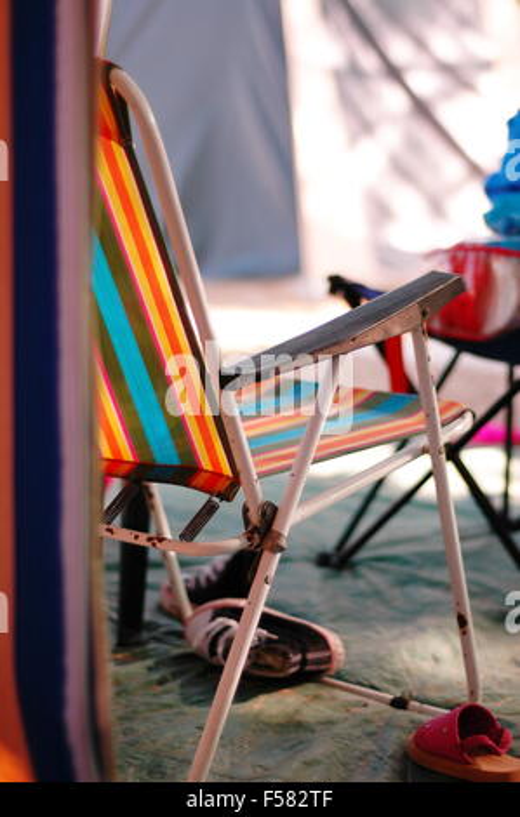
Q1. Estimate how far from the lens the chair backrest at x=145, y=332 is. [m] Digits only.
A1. 2.07

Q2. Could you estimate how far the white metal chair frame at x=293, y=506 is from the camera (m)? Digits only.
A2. 1.95

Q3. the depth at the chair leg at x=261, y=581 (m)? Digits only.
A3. 1.93

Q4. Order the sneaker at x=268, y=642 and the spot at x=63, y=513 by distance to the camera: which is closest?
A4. spot at x=63, y=513

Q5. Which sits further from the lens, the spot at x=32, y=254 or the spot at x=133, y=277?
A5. spot at x=133, y=277

